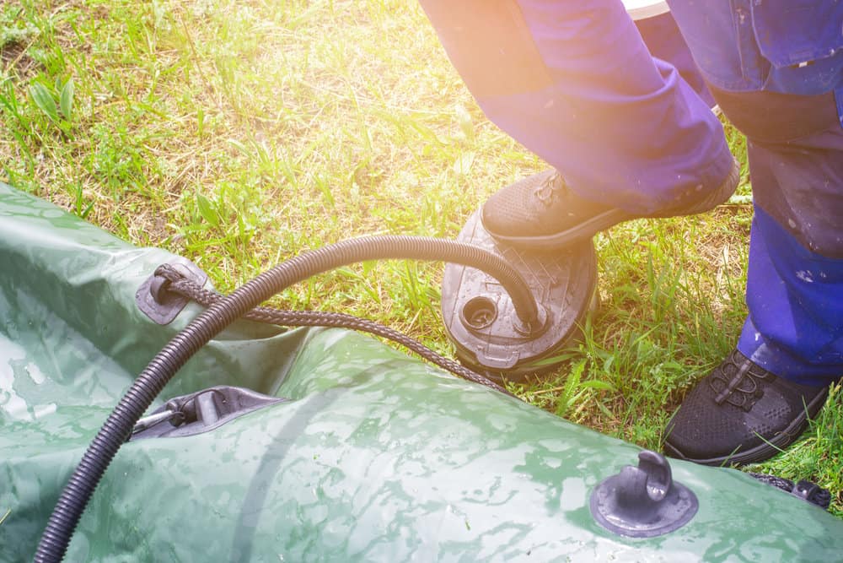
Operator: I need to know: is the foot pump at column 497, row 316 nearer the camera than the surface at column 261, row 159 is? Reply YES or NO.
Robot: YES.
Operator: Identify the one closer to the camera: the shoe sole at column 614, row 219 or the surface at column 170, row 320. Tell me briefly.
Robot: The surface at column 170, row 320 is closer to the camera.
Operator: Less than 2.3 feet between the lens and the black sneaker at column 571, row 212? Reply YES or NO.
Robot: NO.
